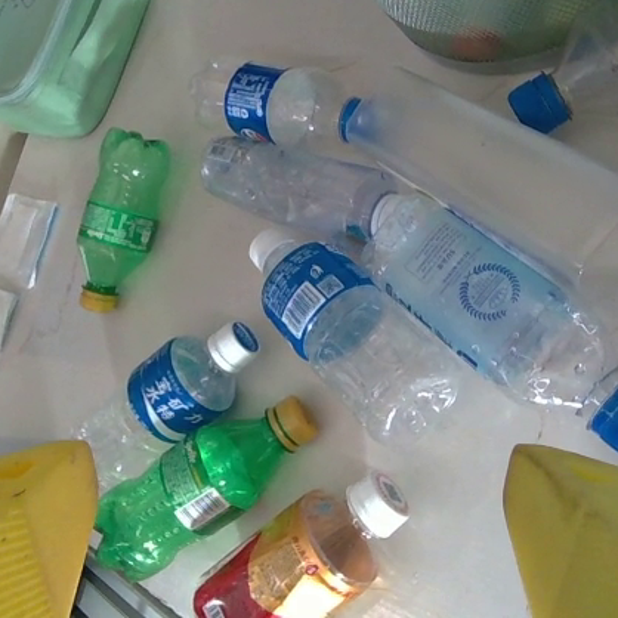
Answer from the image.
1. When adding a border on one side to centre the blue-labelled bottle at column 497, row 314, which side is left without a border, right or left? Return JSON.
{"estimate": "left"}
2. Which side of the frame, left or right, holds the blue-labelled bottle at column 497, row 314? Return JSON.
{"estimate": "right"}
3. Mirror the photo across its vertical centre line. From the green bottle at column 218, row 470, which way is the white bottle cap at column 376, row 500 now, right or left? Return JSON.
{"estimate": "left"}
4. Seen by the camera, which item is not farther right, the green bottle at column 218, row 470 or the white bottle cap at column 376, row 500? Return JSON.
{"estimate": "the green bottle"}
